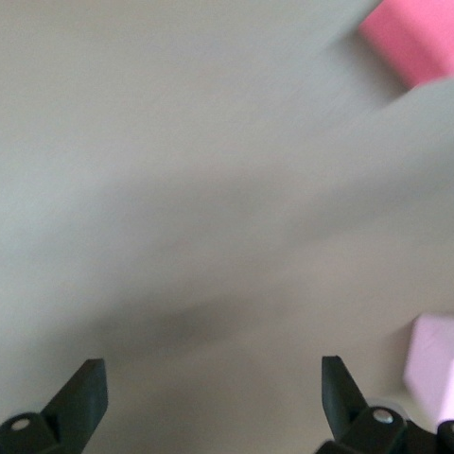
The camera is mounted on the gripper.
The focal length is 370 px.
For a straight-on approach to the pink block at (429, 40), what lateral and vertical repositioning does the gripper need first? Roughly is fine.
right 118 mm; up 160 mm
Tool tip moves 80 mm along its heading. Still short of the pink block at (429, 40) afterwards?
no
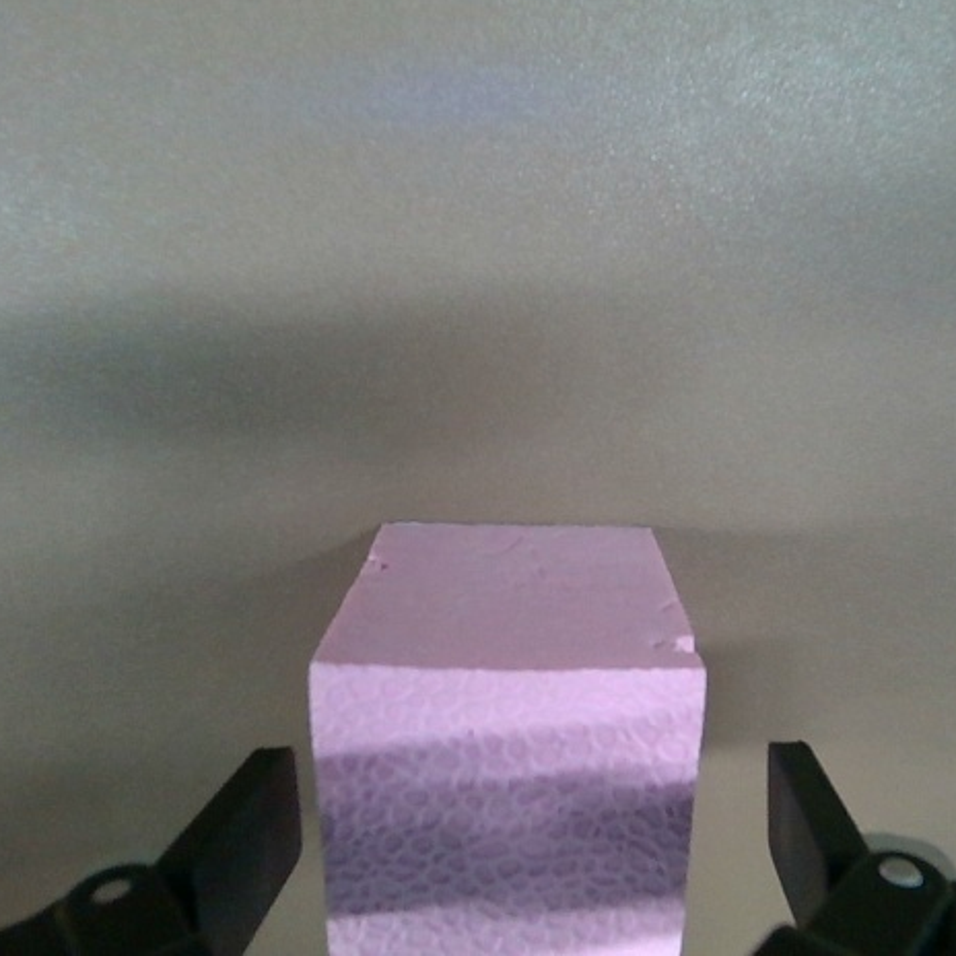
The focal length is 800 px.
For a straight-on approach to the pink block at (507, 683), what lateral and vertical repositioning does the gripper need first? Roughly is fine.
left 2 mm; up 32 mm
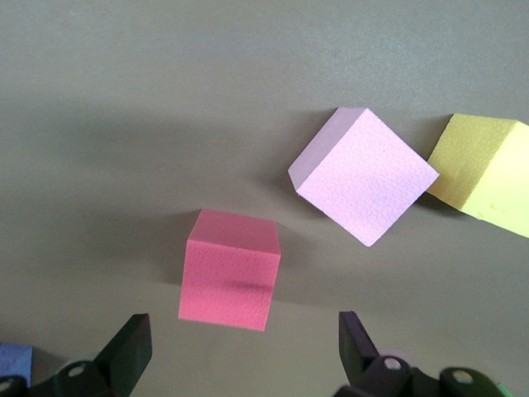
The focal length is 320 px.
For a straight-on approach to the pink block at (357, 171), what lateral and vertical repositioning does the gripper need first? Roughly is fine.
right 63 mm; up 73 mm
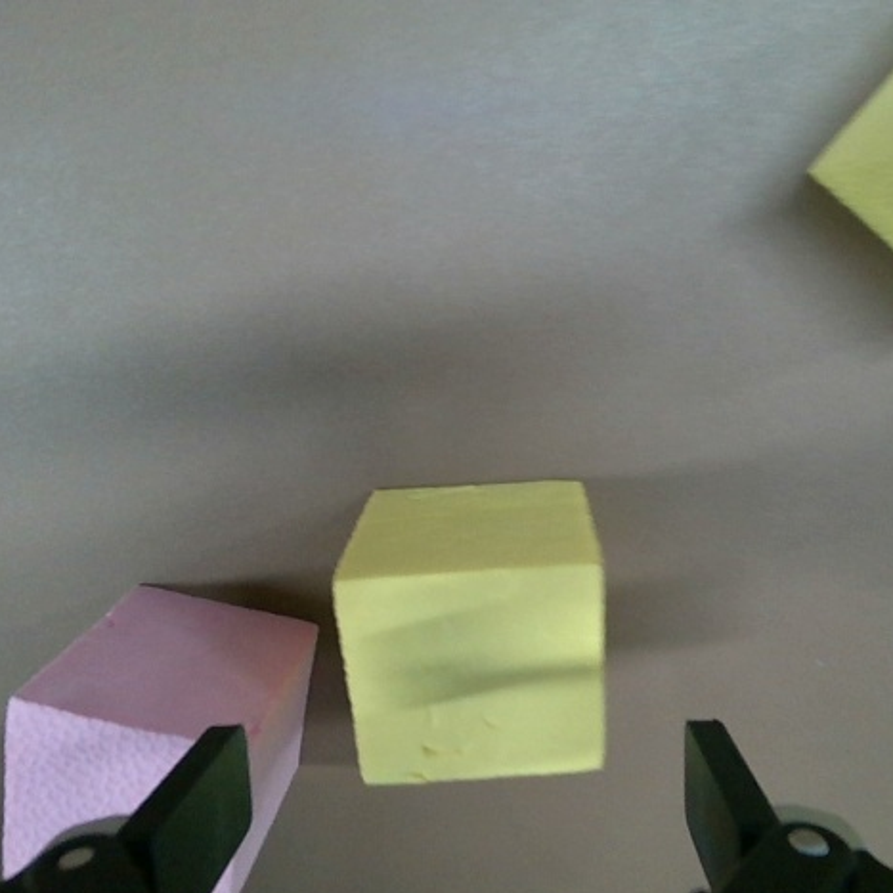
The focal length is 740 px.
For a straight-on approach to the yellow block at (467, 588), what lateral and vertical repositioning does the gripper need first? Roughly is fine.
left 0 mm; up 30 mm
